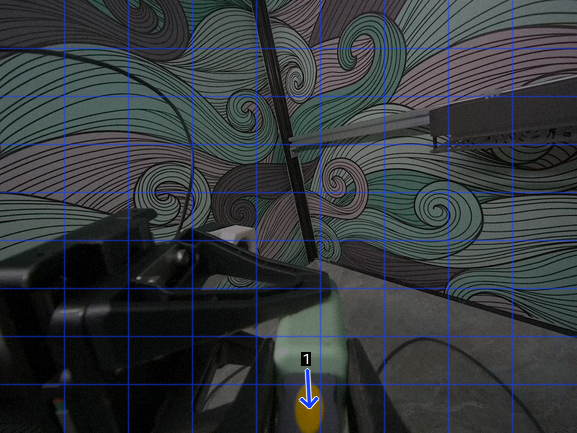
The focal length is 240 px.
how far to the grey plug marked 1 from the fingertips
1.1 inches
